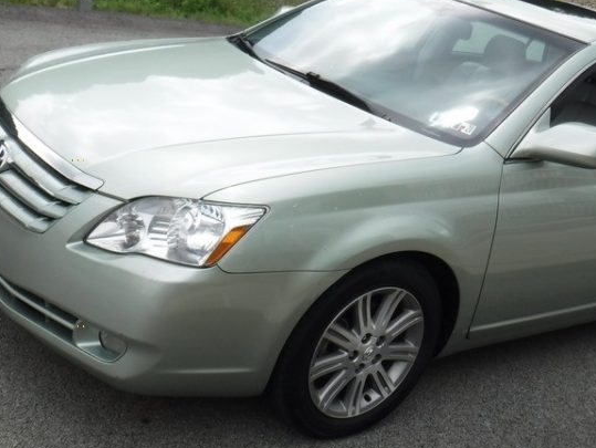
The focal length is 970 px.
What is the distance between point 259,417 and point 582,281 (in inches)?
64.7

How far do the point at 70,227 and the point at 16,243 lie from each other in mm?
283

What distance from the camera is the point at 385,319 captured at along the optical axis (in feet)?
12.2

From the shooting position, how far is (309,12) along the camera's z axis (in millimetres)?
5112

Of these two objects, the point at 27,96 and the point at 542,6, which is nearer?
the point at 27,96

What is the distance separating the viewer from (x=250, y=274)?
129 inches

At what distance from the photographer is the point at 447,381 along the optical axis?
4.46 m

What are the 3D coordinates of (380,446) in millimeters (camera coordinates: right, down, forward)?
(328, 871, 3847)

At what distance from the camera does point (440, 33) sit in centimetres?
461

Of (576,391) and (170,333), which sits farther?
(576,391)

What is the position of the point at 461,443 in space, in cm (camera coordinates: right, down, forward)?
(67, 89, 398)

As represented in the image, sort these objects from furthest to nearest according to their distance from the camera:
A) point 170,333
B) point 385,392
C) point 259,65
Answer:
1. point 259,65
2. point 385,392
3. point 170,333

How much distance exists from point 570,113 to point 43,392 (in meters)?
2.49

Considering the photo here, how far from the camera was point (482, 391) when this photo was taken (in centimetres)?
443

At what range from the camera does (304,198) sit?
3.38 m

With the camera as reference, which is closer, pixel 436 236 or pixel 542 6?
pixel 436 236

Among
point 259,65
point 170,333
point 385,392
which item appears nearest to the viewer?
point 170,333

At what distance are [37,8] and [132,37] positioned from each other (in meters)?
1.18

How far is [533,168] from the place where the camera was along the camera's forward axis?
4.01 meters

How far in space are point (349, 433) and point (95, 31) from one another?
7270mm

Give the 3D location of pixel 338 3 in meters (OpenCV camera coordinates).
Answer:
(0.22, -1.17, 5.12)

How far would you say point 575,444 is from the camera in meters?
4.14

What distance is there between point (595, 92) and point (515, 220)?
2.99ft
